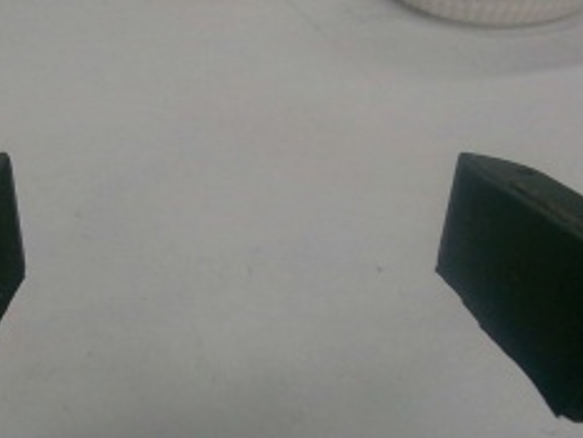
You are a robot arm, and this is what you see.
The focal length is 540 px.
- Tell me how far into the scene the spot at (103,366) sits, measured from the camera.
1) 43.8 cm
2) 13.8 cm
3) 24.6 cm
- 2)
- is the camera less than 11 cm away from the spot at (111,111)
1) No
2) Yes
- 1)
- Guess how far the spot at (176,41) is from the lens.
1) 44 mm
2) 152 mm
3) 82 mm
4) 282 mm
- 4)
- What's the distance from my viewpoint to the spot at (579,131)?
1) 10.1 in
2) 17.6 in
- 1)
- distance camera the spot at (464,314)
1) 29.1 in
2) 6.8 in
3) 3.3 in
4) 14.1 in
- 2)
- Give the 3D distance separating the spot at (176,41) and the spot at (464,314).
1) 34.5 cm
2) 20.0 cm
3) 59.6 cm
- 2)
